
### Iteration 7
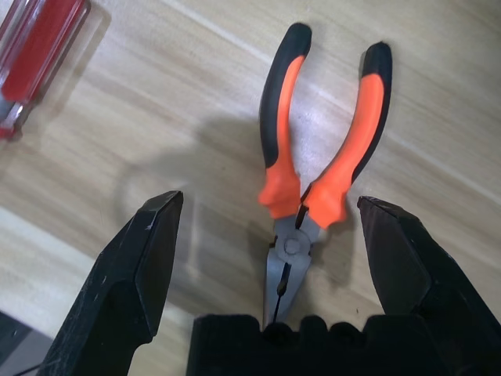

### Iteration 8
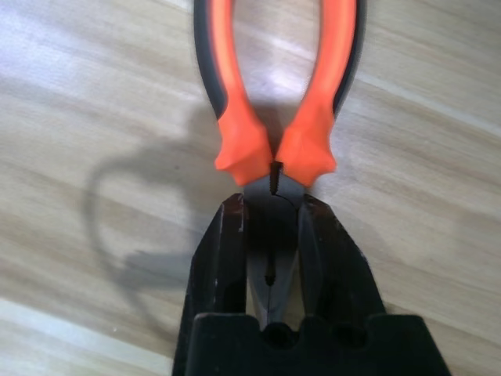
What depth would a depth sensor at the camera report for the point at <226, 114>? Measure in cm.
10.0 centimetres
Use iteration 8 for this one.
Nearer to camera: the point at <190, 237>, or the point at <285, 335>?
the point at <285, 335>
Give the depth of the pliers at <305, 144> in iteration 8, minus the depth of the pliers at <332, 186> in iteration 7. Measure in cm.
-4.3 centimetres
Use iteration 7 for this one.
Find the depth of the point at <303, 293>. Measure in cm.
16.6 centimetres
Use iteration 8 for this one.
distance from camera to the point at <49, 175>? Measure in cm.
12.5 centimetres
